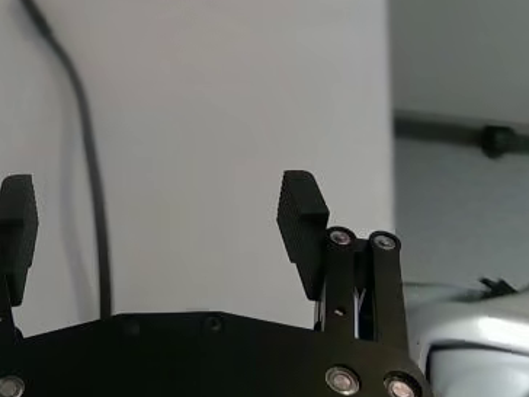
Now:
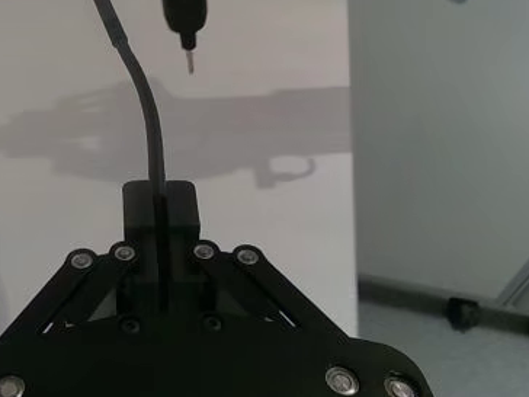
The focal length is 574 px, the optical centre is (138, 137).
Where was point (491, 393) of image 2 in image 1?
[522, 214]
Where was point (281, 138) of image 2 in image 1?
out of view
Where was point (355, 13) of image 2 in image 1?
out of view
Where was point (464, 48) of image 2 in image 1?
out of view
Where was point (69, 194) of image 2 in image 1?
[71, 7]
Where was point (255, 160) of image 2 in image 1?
out of view
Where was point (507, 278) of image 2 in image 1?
out of view
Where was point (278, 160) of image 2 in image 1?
out of view
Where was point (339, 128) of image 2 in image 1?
out of view
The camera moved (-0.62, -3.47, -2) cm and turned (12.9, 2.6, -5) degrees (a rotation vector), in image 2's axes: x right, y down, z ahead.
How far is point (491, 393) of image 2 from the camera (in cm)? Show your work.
Match in image 1: (522, 214)
Lens distortion: too large to triangulate
Depth by eye ≈ 110.4 cm
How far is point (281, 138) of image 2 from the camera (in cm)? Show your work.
Match in image 1: out of view, so can't triangulate
Depth by eye ≈ 35.5 cm
